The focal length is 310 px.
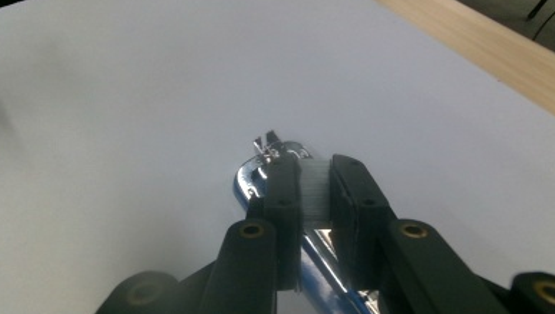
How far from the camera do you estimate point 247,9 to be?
0.33 metres

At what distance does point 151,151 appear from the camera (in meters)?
0.24

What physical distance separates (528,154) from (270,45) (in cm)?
22.7

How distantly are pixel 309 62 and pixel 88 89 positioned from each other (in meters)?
0.20

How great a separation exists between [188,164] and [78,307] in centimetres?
10.8

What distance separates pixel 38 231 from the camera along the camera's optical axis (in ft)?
0.69

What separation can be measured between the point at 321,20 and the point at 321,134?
140 mm

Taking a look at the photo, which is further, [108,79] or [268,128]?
[108,79]

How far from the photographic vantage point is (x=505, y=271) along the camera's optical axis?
177 mm

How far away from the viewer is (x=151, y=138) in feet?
0.81

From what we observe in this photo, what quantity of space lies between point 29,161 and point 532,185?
0.36m

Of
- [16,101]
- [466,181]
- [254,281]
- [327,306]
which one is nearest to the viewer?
[254,281]

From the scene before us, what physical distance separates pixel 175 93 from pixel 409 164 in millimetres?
197

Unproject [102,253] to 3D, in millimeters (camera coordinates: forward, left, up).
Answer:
(198, 111, -61)

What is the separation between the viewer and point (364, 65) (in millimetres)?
275

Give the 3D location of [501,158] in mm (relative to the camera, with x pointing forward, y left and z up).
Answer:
(217, -160, -1)

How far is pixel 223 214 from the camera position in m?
0.21

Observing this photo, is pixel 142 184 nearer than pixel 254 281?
No

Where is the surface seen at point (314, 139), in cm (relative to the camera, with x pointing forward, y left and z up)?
(23.5, -2.8, 1.3)

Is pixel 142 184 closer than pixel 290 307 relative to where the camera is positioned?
No

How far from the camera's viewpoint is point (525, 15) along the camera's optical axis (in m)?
1.10

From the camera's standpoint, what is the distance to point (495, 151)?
22.0 cm

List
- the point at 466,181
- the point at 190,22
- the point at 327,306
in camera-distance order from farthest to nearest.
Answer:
the point at 190,22, the point at 466,181, the point at 327,306
